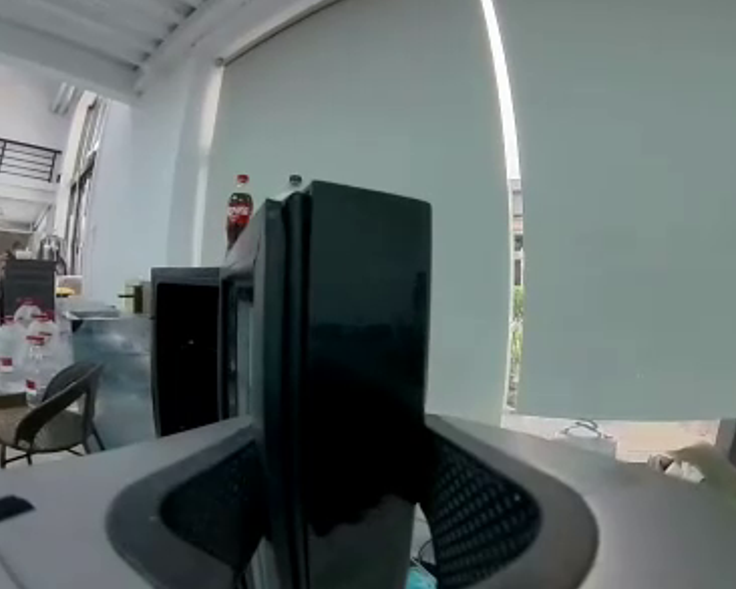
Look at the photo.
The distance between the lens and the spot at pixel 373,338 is 9.3 cm.
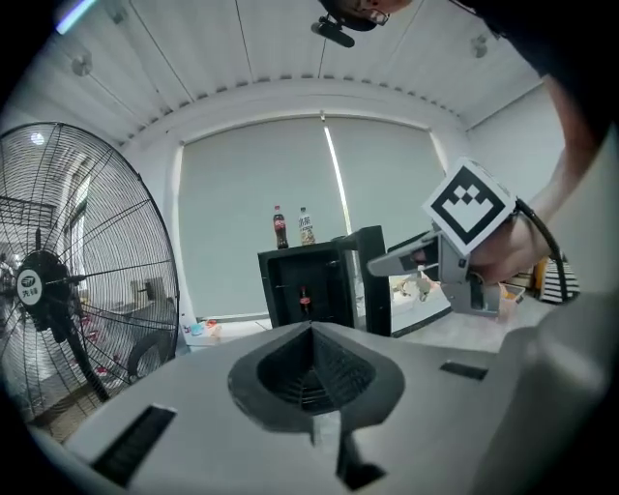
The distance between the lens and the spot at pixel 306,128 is 139.2 cm.
